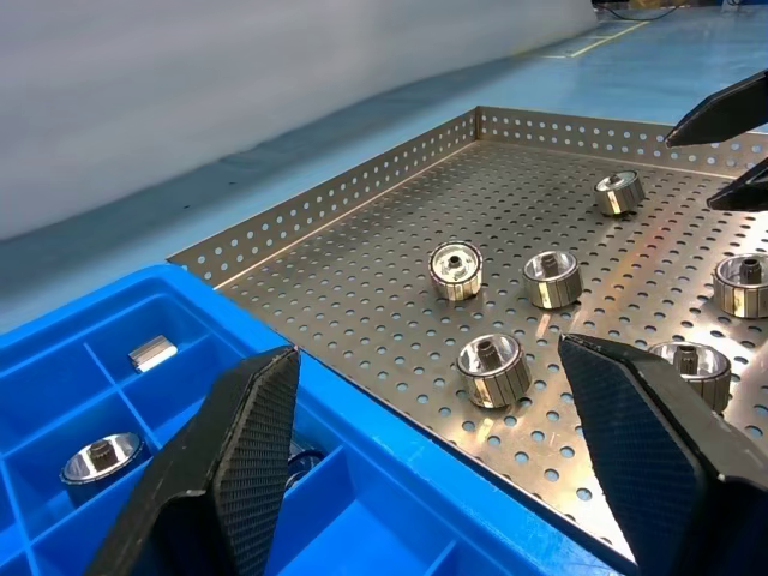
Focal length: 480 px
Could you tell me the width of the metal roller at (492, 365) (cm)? I'd put it at 3.5 centimeters.
